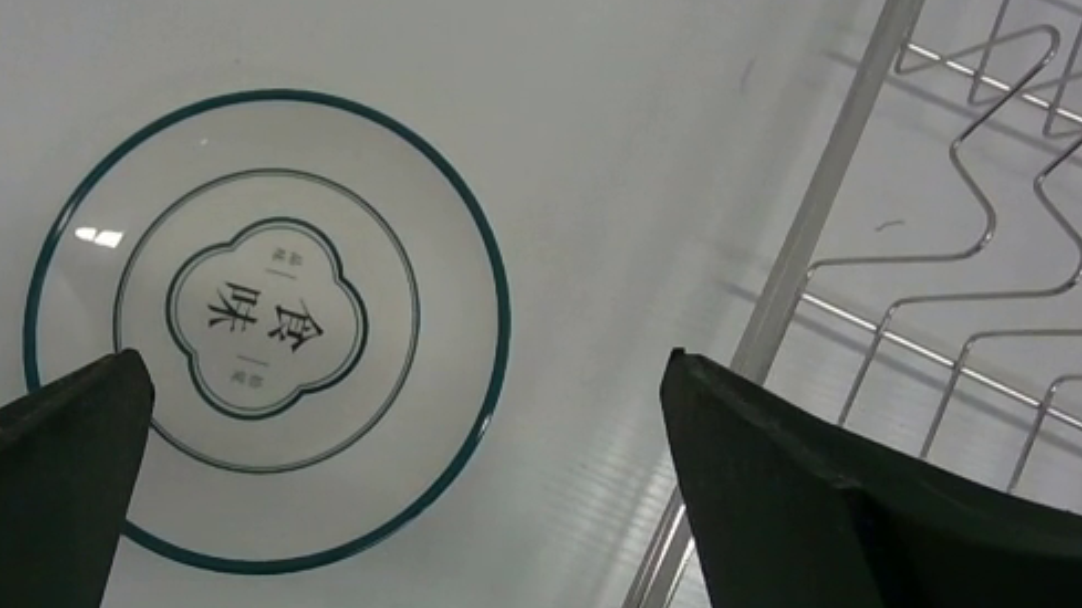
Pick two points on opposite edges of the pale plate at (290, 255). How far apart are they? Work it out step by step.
Physical size ≈ 18.6 cm
Edge pixels: (142, 128), (406, 521)
Size in pixels = √((406 − 142)² + (521 − 128)²) = 473 px
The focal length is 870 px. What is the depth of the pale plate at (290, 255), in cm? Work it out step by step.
Depth = focal length × physical size ÷ size in pixels = 870 × 18.6 ÷ 473 = 34.2 cm
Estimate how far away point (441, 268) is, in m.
0.340
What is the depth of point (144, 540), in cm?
31.3
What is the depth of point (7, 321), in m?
0.343
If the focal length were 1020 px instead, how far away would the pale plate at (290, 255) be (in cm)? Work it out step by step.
Depth = focal length × physical size ÷ size in pixels = 1020 × 18.6 ÷ 473 = 40.1 cm
